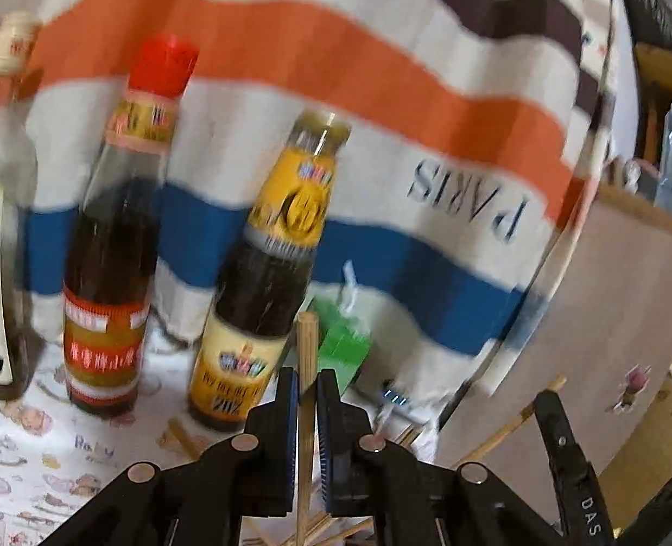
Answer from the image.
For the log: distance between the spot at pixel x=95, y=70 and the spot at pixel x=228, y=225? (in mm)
Somewhere around 135 millimetres.
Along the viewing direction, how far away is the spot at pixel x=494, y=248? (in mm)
Looks like 227 millimetres.
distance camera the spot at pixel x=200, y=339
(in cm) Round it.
Depth: 24 centimetres.
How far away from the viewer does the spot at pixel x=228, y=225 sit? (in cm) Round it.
Around 21 centimetres.
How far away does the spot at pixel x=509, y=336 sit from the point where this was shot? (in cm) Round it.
Estimated at 32 centimetres.
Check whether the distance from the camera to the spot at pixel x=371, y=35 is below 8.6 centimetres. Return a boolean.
False
